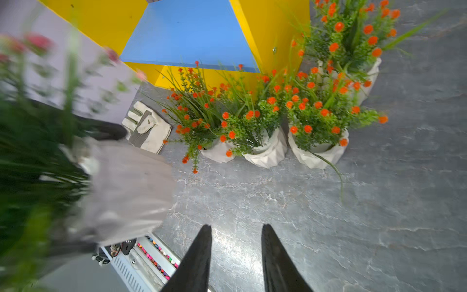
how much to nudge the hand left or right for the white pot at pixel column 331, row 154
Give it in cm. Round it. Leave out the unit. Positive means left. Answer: -14
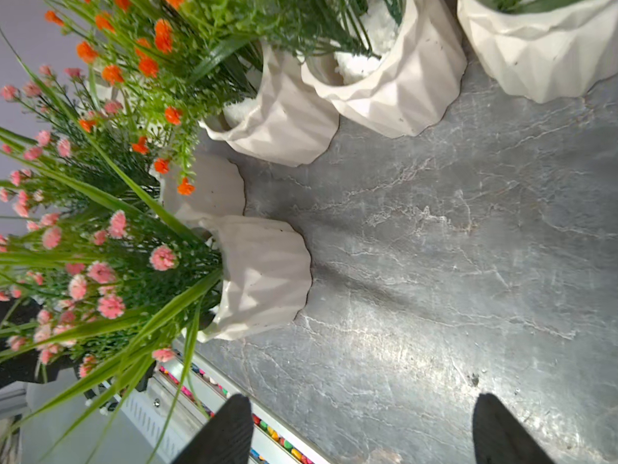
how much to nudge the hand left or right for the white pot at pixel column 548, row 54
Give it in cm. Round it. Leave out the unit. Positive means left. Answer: -8
